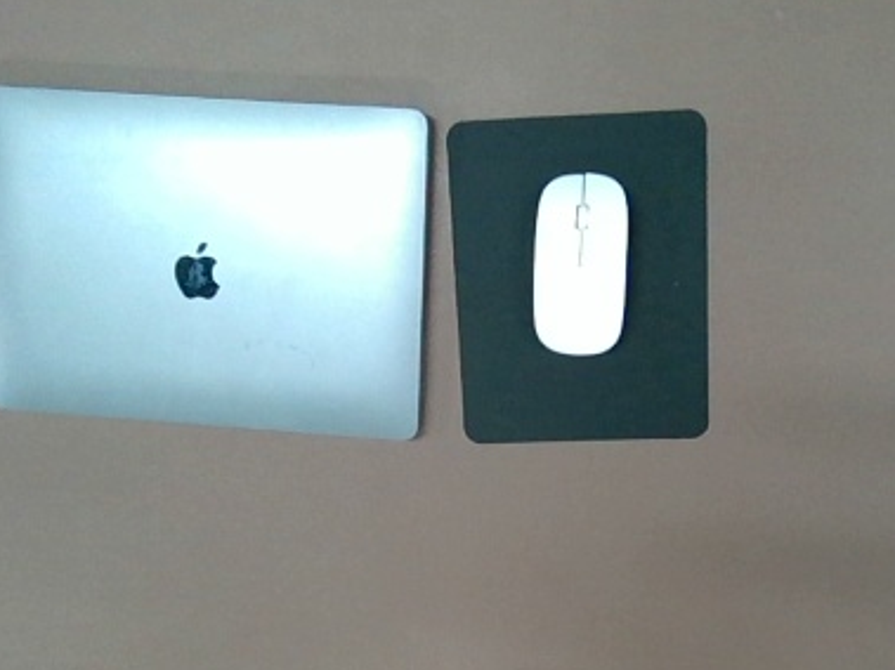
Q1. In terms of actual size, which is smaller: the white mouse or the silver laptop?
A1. the white mouse

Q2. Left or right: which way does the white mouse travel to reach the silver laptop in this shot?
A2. left

